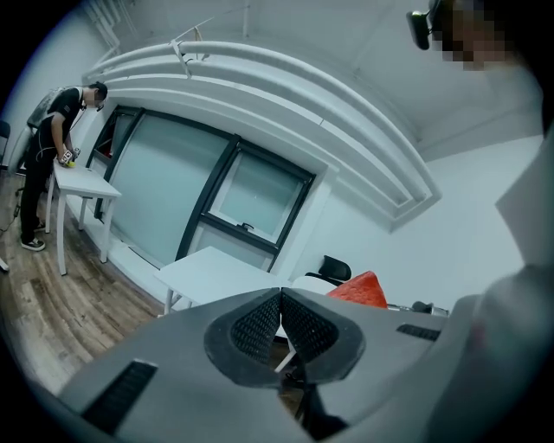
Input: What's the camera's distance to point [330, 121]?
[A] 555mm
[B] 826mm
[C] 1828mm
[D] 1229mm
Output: B
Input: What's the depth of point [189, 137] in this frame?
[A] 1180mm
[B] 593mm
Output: A
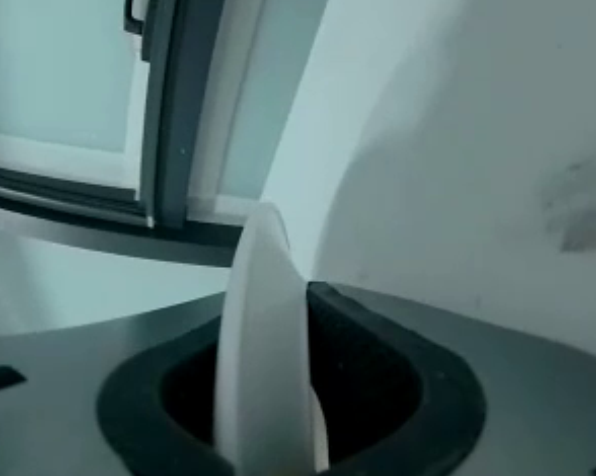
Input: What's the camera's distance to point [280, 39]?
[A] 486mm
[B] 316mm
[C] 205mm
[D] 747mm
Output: A
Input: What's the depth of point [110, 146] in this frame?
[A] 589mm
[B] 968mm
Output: A
